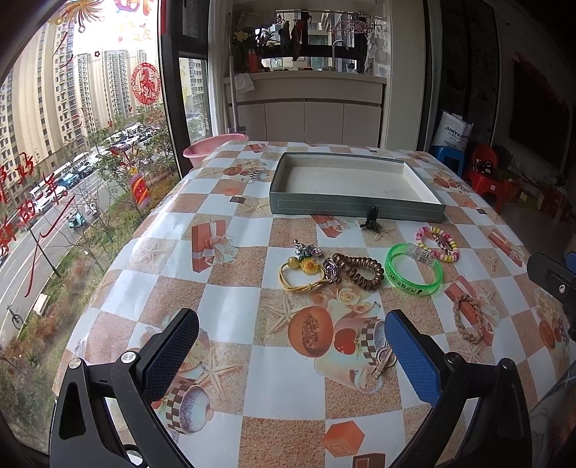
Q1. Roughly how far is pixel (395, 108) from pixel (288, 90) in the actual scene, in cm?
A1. Roughly 77.0 centimeters in a straight line.

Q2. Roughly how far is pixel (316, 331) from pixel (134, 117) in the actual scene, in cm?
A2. Roughly 116.6 centimeters in a straight line.

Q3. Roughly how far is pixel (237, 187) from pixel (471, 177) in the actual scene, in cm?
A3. Roughly 201.9 centimeters in a straight line.

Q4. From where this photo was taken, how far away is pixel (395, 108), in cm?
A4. Roughly 120.5 centimeters from the viewpoint.

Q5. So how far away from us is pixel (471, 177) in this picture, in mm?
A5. About 1402 millimeters from the camera.

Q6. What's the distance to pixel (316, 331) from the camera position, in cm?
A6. Roughly 19.3 centimeters.

